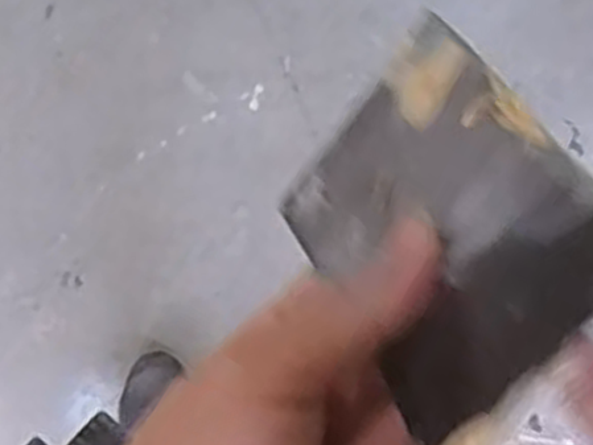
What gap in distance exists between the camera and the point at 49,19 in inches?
57.09

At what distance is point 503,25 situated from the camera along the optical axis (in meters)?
1.352

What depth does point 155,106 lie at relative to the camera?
1413mm

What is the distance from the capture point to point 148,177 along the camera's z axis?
1.404 metres

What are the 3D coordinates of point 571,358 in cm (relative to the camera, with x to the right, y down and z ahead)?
(5.6, 2.8, 20.4)

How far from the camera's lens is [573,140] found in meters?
1.320

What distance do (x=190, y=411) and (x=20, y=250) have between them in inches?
47.71

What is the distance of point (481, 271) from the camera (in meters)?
0.239

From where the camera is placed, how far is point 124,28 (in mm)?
1440

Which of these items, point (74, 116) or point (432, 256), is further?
point (74, 116)

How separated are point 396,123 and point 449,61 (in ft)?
0.075

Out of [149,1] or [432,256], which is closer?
[432,256]

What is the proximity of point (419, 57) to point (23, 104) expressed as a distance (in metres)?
1.216

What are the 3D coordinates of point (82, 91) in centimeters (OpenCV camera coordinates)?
(-29.6, -18.2, 142.9)

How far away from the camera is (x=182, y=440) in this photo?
234mm

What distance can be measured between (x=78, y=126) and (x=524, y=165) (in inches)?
48.86

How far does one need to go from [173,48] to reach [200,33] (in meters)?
0.043

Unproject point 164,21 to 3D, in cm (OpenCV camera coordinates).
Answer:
(-18.4, -28.2, 143.2)

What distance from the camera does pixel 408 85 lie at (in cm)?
28.4

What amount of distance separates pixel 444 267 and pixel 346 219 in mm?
44
